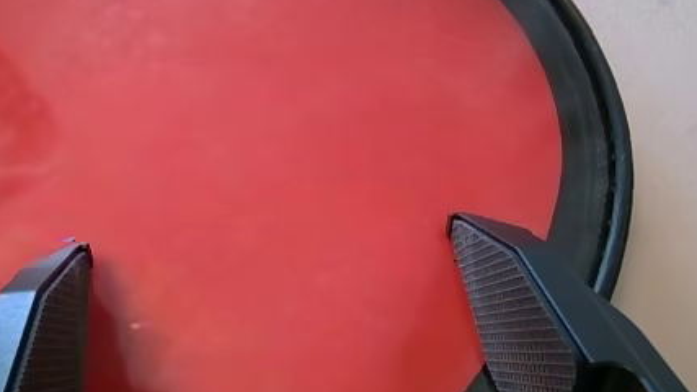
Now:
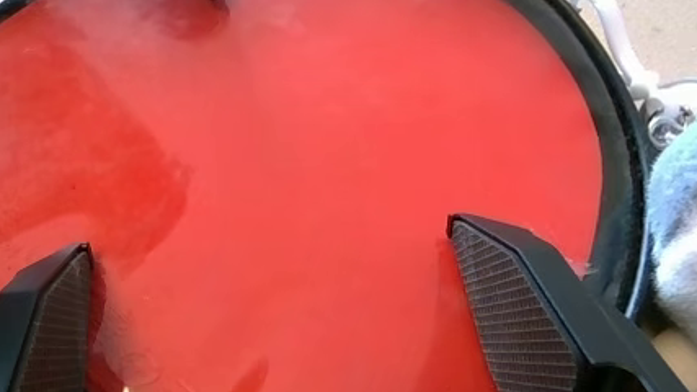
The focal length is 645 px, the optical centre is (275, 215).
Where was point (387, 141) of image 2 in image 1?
[329, 139]
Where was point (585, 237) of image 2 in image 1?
hidden
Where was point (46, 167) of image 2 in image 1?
out of view
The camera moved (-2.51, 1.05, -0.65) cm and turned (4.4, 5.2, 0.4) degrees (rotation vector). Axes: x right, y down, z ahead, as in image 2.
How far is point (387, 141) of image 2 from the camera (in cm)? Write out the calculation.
Match in image 1: (329, 139)
Lens distortion: small
With the camera's turn undone = (329, 139) rotated by (-4.4, -5.2, -0.4) degrees = (270, 189)
Parallax in x = 270 - 387 = -117 px
Pixels from centre = 270 - 275 = -5 px
Depth = (focal length × move right - pixels from centre × move ahead) / parallax = (645 × (-2.51) - (-5) × (-0.65)) / (-117) = (-1618.95 - 3.25) / (-117) = -1622.2 / (-117) = 13.9 cm
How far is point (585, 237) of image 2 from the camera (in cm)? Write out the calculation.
Match in image 1: hidden, so can't triangulate
Depth by eye ≈ 12.9 cm
